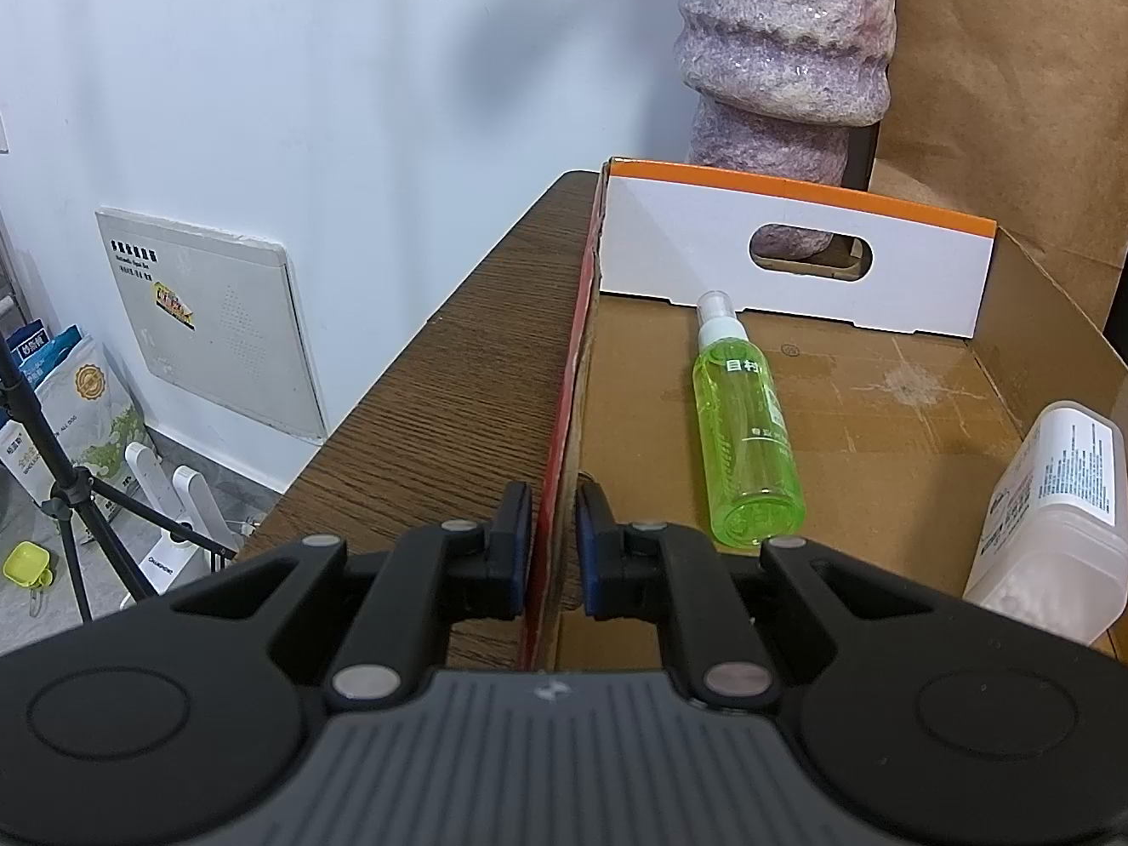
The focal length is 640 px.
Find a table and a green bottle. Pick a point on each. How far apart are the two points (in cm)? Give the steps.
Table: pixel (441, 401), depth ≈ 26.3 cm
Green bottle: pixel (746, 435), depth ≈ 21.0 cm
Offset across the image ≈ 11.3 cm
Depth offset = 26.3 - 21.0 = 5.3 cm
Total distance = sqrt(offset across the image^2 + depth offset^2) = sqrt(11.3^2 + 5.3^2) = 12.5 cm
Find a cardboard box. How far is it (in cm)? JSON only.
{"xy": [857, 419], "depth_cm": 26.2}
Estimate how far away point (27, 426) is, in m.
0.45
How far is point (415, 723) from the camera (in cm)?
5.0
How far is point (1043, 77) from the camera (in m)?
0.28
